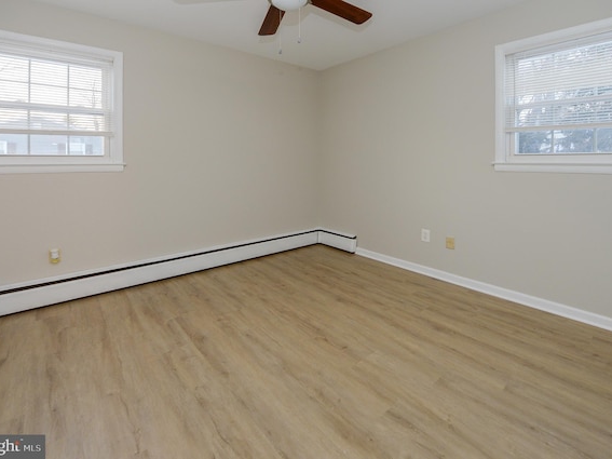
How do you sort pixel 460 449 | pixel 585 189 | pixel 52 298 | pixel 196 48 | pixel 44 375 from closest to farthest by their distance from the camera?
pixel 460 449 < pixel 44 375 < pixel 585 189 < pixel 52 298 < pixel 196 48

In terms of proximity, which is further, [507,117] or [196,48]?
[196,48]

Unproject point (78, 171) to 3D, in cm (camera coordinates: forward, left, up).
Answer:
(288, 193, 50)

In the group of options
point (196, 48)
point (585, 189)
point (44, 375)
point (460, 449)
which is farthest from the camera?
point (196, 48)

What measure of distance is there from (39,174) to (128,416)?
2.19m

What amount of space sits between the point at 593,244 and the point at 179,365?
292 cm

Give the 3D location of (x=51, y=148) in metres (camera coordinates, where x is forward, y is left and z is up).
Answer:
(2.81, 2.11, 0.67)

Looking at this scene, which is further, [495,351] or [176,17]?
[176,17]

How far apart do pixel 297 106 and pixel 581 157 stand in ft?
10.2

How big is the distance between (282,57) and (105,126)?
6.91ft

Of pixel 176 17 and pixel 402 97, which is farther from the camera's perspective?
pixel 402 97

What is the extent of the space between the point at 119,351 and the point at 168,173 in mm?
1846

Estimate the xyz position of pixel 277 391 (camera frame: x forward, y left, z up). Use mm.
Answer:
(1731, 144, -846)

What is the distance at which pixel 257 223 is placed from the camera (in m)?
4.12

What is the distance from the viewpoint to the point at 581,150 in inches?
93.3

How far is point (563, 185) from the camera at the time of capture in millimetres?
2413

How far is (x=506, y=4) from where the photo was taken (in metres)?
2.55

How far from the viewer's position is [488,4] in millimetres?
2565

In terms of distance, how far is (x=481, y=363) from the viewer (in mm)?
1935

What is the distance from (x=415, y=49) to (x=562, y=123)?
1.58 meters

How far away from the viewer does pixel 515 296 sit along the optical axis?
2.75 meters

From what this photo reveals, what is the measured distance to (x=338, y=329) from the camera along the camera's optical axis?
2.36 metres

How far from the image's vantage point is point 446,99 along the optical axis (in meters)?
3.09
